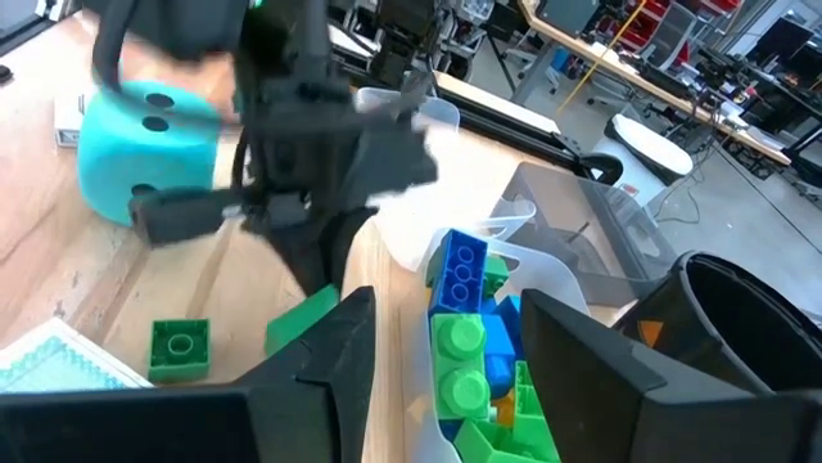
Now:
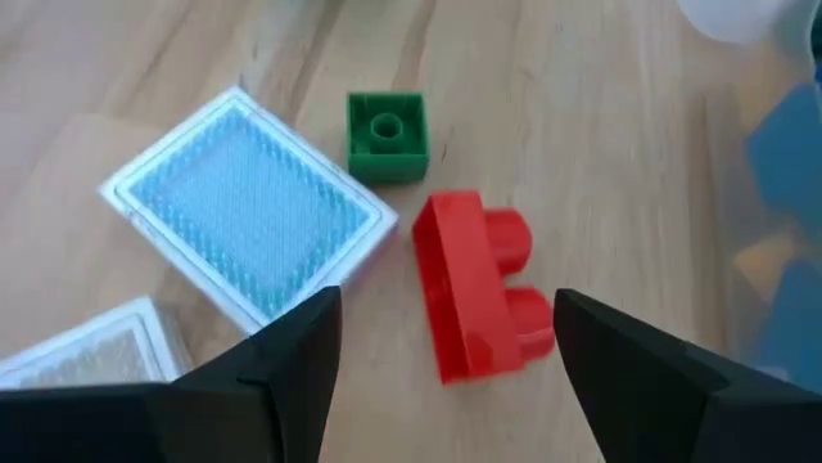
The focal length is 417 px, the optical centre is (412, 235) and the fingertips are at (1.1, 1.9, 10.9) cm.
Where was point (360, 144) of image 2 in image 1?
[158, 359]
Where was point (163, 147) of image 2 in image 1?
out of view
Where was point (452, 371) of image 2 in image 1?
out of view
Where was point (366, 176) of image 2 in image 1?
[160, 380]
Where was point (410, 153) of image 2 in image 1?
[196, 363]
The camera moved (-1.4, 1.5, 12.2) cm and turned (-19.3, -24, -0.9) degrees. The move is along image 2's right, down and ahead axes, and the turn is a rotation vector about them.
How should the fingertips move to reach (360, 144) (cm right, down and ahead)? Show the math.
Same point in image 1: (158, 359)
Lens distortion: small
With the camera's turn undone = (158, 359) rotated by (19.3, 24, 0.9) degrees = (363, 204)
Disparity in y = 204 - 144 = 60 px
Pixels from centre = 204 - 235 = -31 px
Depth = (focal length · move down - pixels from centre · move ahead) / disparity = (417 · 1.5 - (-31) · 12.2) / 60 = (625.5 - (-378.2)) / 60 = 1003.7 / 60 = 16.7 cm
Right of the camera = (x - centre x) · depth / focal length = (360 - 412) · 16.7 / 417 = -2.1 cm
Down from the camera = (y - centre y) · depth / focal length = (144 - 235) · 16.7 / 417 = -3.6 cm
From the fingertips = (right, down, depth) - fingertips = (-2.1, -3.6, 16.7) - (1.1, 1.9, 10.9) = (-3.2, -5.5, 5.8) cm
Between the fingers? no
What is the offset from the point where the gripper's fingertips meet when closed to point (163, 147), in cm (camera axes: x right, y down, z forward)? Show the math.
Same point in image 1: out of view, so can't triangulate
Depth by eye ≈ 15.6 cm
Right of the camera = (x - centre x) · depth / focal length = (163 - 412) · 15.6 / 417 = -9.3 cm
Down from the camera = (y - centre y) · depth / focal length = (147 - 235) · 15.6 / 417 = -3.3 cm
From the fingertips = (right, down, depth) - fingertips = (-9.3, -3.3, 15.6) - (1.1, 1.9, 10.9) = (-10.4, -5.2, 4.7) cm
Between the fingers? no
